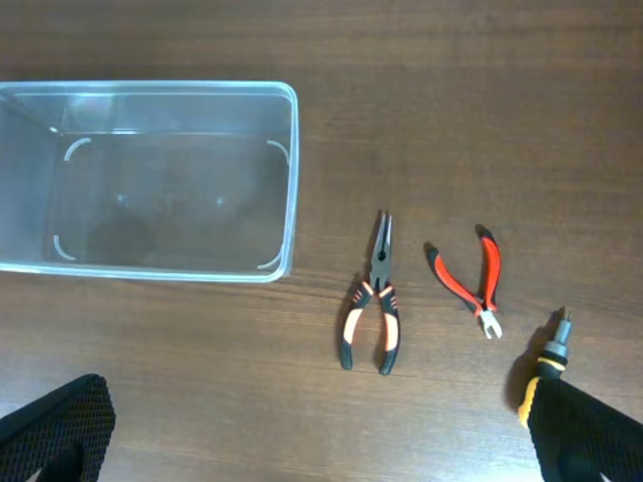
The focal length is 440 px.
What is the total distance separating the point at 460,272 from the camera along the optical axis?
0.463 meters

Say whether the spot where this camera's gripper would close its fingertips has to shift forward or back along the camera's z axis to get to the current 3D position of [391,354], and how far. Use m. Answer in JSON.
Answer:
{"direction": "forward", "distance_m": 0.350}

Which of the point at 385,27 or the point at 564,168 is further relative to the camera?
the point at 385,27

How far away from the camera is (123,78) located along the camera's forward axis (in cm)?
53.2

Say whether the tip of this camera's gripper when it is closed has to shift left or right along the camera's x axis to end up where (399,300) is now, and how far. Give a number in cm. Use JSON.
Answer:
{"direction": "right", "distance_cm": 8.4}

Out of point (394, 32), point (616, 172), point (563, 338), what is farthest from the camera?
point (394, 32)

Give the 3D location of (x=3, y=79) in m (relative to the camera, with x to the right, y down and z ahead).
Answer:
(-0.405, -0.206, 0.545)

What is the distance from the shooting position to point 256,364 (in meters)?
0.466

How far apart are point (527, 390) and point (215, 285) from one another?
345 millimetres

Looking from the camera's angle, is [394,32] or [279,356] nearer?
[279,356]

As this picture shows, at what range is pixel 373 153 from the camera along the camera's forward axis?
492 mm

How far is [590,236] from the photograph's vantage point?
459mm

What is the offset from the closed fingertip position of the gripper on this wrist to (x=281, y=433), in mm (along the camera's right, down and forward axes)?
(-41, 166, 359)

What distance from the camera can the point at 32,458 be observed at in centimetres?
7.0

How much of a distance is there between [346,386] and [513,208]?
262mm

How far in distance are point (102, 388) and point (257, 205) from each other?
40.8 cm

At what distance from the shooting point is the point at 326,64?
513 millimetres

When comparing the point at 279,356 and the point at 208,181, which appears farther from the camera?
the point at 208,181

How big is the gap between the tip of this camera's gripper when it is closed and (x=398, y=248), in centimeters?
38.8

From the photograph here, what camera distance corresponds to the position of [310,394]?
1.499 feet

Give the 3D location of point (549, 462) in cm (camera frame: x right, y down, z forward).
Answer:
(4.6, 4.5, 8.8)

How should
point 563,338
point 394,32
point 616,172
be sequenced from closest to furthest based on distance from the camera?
point 563,338 < point 616,172 < point 394,32

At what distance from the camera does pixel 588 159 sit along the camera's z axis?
0.471 m

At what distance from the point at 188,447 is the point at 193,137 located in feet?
1.136

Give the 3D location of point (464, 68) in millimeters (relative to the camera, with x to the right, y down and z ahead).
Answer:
(164, -198, 498)

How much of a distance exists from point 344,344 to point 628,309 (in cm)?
29.5

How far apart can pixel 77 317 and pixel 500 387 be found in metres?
0.467
